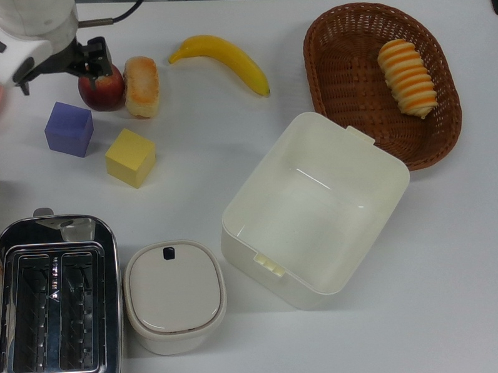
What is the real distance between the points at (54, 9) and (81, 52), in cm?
14.7
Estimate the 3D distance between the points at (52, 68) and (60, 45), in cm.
5.7
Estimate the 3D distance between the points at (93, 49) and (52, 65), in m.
0.067
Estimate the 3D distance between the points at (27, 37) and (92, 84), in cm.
20.9
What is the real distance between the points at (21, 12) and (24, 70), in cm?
8.3
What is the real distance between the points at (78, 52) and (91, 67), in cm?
5.8
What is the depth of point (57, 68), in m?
0.664
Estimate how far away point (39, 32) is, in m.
0.566
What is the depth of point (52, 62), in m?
0.647
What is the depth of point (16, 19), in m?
0.546
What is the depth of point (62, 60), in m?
0.653
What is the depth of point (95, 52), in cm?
69.6
